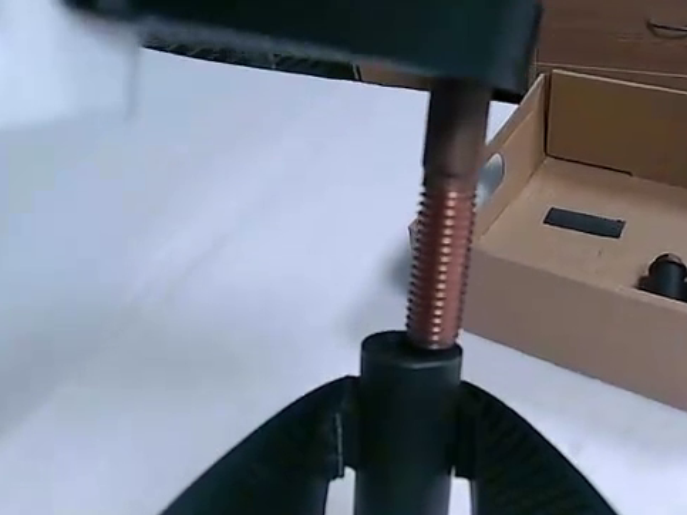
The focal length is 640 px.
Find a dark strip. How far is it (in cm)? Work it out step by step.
Position in the image: (558, 218)
Opposite edges: (546, 216), (621, 230)
Span in pixels = √((621 - 546)² + (230 - 216)²) = 76 px
Actual span ≈ 5.0 cm
Depth = focal length · actual span / span in pixels = 640 · 5.0 / 76 = 42.1 cm
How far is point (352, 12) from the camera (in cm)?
9.1
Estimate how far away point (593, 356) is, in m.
0.317
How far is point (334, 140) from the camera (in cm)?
54.2
